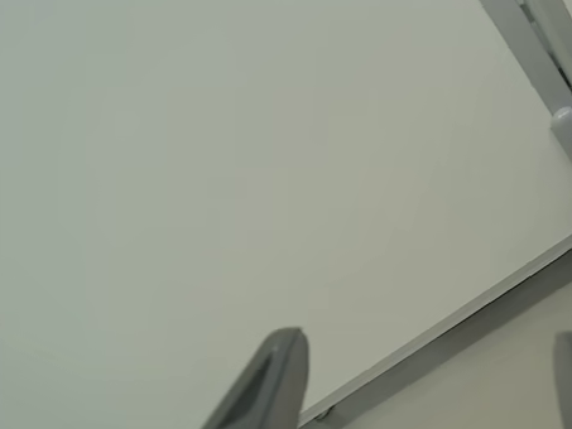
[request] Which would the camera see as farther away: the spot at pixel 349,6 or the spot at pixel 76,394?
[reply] spot at pixel 76,394
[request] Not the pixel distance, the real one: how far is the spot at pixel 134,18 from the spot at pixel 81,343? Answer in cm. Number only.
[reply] 46.0
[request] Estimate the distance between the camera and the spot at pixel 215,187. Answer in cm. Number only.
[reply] 82.1
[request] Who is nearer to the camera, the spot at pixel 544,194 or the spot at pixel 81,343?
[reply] spot at pixel 544,194
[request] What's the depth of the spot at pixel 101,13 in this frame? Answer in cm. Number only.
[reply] 74.9
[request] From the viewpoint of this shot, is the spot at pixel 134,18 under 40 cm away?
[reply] no
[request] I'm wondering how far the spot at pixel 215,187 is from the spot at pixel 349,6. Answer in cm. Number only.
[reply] 27.2
